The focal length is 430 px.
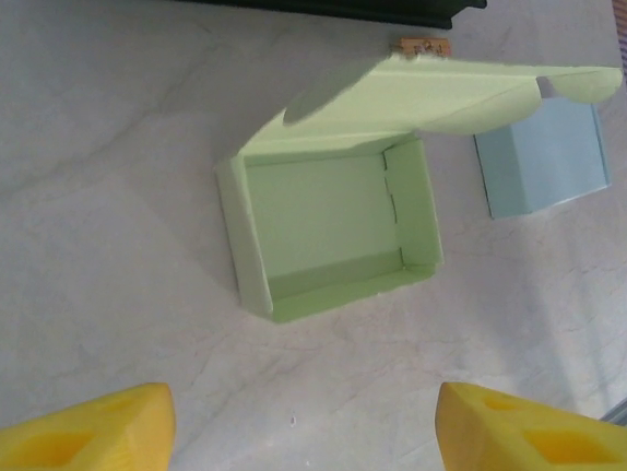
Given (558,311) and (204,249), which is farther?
(558,311)

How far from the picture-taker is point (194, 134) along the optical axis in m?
0.287

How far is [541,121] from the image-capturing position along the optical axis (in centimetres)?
41.8

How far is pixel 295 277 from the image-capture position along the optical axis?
0.317m

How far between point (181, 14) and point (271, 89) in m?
0.077

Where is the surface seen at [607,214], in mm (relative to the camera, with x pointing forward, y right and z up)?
(551, 374, 26)

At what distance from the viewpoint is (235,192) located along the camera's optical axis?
0.268 m

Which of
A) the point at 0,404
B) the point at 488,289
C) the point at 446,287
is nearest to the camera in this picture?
the point at 0,404

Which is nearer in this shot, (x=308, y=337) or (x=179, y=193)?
(x=179, y=193)

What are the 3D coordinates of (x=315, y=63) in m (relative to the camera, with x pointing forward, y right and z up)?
(0.340, 0.001, 0.135)

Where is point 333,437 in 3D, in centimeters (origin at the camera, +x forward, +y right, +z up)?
(32.2, 1.5, -15.3)

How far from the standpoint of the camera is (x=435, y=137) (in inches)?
15.86

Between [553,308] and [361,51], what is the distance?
34.4cm

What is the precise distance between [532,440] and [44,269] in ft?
0.824

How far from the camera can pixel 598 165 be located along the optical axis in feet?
1.530

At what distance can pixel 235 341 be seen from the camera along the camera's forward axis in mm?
290

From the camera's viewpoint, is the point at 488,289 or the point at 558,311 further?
the point at 558,311

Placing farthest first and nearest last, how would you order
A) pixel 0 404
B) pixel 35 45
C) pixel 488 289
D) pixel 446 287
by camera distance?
pixel 488 289, pixel 446 287, pixel 35 45, pixel 0 404

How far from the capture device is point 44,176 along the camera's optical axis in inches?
9.43

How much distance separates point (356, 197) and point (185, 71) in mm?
158

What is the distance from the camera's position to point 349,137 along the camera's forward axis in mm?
289

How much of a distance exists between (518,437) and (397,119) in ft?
0.715

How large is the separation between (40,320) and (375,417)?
0.251 meters
